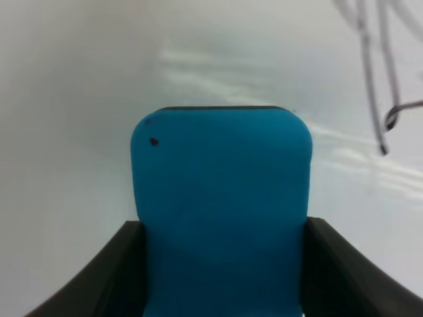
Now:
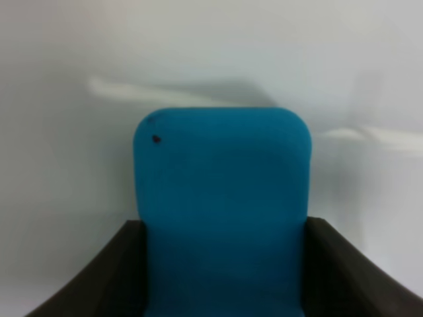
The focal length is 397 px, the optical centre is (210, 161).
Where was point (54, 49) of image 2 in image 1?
out of view
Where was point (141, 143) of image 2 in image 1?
moved
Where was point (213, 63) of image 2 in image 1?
out of view
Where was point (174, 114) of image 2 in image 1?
moved
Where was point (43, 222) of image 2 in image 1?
out of view
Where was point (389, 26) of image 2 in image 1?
out of view
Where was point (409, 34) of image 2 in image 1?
out of view
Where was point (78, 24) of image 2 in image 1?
out of view
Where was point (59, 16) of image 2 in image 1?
out of view
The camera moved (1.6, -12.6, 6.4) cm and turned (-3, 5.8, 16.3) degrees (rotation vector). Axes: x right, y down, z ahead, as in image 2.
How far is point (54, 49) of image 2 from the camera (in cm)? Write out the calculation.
In image 1: out of view, so can't triangulate
Depth ≈ 13.0 cm
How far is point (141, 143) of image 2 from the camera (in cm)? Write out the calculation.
In image 1: it moved, so can't triangulate
Depth ≈ 11.0 cm
